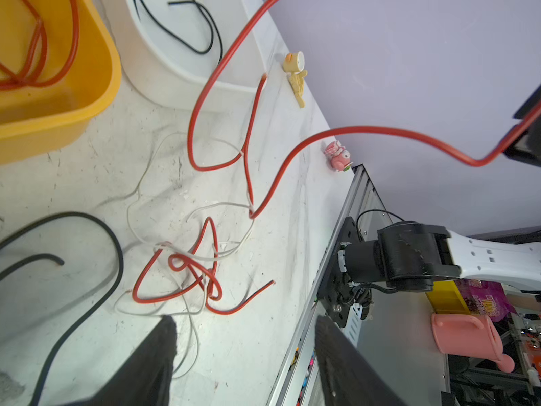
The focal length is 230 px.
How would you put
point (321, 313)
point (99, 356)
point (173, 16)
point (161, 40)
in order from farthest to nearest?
point (321, 313), point (173, 16), point (161, 40), point (99, 356)

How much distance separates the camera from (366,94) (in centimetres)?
55.8

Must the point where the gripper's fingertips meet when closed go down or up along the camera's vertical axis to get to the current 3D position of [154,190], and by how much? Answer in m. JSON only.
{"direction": "up", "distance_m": 0.060}

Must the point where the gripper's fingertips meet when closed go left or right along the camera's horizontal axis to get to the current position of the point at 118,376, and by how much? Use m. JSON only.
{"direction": "left", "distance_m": 0.031}

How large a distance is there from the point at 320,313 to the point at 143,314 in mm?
252

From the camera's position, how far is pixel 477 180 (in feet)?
1.866

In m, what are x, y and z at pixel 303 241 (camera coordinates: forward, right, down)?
(0.360, 0.049, 0.056)

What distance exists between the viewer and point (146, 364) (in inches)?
2.47

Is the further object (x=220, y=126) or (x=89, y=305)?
(x=220, y=126)

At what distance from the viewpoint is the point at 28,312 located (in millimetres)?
128

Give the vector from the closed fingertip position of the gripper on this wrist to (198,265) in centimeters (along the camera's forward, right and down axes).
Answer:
(11.8, -5.9, 0.6)

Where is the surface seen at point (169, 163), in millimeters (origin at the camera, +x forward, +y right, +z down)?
(225, -104, -38)

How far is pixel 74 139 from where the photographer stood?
0.156 metres

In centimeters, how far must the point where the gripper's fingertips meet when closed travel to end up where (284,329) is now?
21.3

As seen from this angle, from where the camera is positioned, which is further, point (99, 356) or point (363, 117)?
point (363, 117)

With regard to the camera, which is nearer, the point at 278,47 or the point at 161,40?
the point at 161,40

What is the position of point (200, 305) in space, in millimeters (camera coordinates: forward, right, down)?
(211, -67, 91)

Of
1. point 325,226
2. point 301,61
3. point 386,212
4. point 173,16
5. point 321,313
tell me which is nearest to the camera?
point 173,16

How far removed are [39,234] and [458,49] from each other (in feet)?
2.181

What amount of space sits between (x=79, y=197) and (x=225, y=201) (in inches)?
5.49

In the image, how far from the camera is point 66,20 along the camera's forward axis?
149 mm

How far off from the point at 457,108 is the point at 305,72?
0.324 meters

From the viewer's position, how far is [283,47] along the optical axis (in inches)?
19.45

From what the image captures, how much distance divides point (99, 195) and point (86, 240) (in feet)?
0.115

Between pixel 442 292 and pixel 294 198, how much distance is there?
61.4 cm

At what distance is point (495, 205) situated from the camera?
0.583 m

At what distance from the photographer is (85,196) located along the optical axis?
164 mm
